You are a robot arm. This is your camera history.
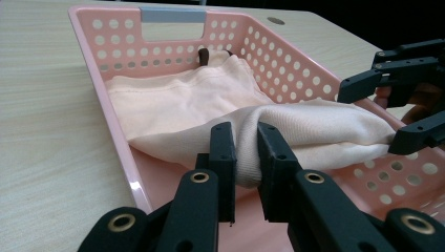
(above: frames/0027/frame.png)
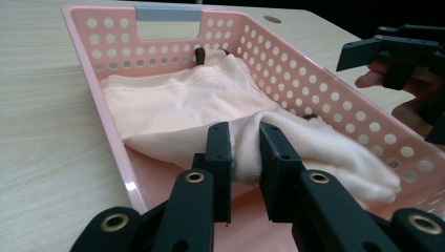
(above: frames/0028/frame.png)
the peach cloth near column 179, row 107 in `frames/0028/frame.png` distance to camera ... 25.3 centimeters
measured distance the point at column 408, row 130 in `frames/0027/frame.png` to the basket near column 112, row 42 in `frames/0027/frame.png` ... 27.1 centimeters
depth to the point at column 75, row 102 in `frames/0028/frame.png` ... 23.6 centimeters
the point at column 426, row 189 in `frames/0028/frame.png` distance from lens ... 17.5 centimeters
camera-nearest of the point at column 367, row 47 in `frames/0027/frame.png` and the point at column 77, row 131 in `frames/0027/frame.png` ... the point at column 77, row 131 in `frames/0027/frame.png`
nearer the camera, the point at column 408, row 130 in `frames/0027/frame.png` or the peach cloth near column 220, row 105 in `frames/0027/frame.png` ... the point at column 408, row 130 in `frames/0027/frame.png`
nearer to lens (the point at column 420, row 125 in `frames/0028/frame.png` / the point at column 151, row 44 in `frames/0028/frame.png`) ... the point at column 420, row 125 in `frames/0028/frame.png`
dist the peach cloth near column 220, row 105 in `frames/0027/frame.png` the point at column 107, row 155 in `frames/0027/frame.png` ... 12.4 centimeters
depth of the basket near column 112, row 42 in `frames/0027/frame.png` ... 24.1 centimeters
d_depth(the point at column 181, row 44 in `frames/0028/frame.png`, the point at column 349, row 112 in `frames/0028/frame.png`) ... 7.3 centimeters
